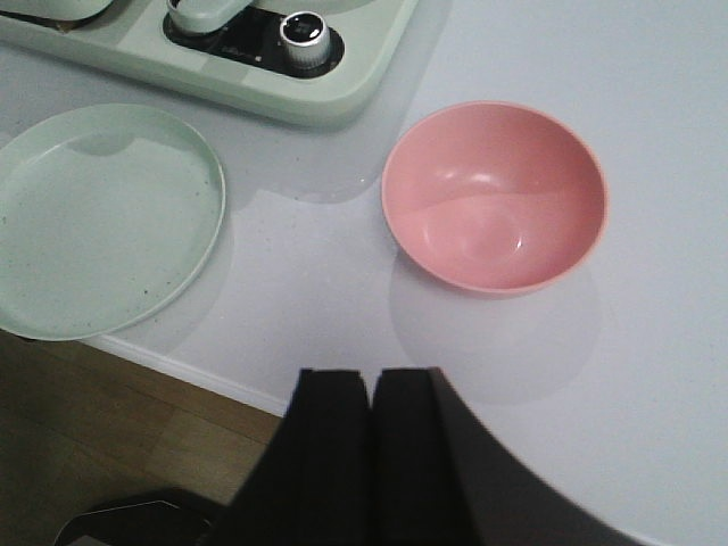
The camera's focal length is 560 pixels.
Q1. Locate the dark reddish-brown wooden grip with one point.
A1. dark reddish-brown wooden grip not visible

Q2. Estimate the camera's range to the point at (337, 410).
A2. around 3.9 inches

Q3. What is the Euclidean distance between the point at (322, 286) and the pink bowl at (495, 193)?
A3. around 5.3 inches

